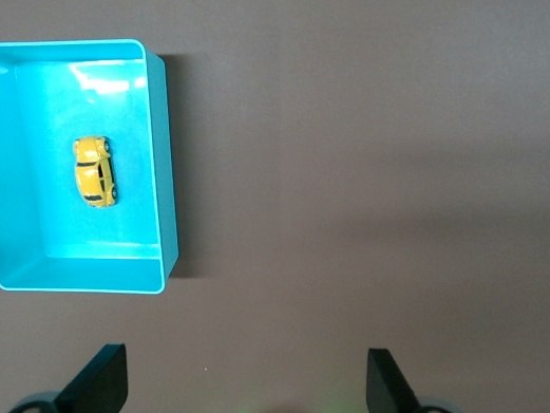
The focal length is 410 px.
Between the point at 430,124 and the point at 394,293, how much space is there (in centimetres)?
26.0

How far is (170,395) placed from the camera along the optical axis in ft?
2.33

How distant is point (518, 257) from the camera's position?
612 millimetres

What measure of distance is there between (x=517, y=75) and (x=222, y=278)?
511 mm

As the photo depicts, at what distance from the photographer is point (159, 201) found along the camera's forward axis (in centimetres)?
54.1

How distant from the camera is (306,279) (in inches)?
25.19

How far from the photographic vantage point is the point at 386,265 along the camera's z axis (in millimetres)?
627

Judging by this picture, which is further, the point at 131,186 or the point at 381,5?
the point at 131,186

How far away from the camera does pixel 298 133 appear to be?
23.06 inches

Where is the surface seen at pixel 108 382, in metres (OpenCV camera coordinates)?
(-0.055, 0.058, 0.132)

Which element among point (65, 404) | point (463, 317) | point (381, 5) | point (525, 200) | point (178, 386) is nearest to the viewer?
point (65, 404)

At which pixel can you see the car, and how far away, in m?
[94, 170], 0.584 m

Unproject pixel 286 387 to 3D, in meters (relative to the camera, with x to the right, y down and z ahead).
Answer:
(0.020, 0.310, 0.691)

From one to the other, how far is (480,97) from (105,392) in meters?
0.58

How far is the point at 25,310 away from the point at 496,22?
32.95 inches

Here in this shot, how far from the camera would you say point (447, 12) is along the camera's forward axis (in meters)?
0.54

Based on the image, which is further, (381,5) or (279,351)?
(279,351)

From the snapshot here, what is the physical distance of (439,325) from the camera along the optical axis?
647mm

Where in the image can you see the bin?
(167, 170)
